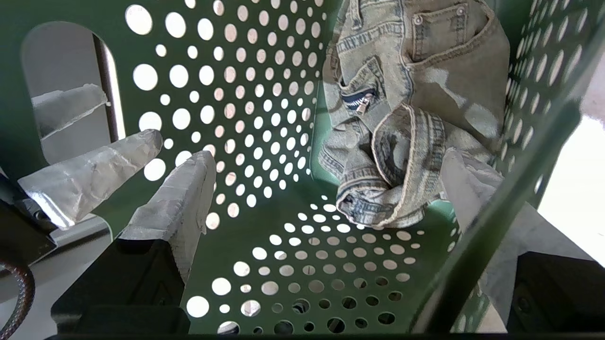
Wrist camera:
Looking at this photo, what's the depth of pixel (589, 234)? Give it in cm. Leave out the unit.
33.6
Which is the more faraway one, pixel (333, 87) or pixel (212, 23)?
pixel (333, 87)
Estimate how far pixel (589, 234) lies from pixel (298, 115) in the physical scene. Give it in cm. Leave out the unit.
37.0
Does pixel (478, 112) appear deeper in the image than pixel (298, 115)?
no
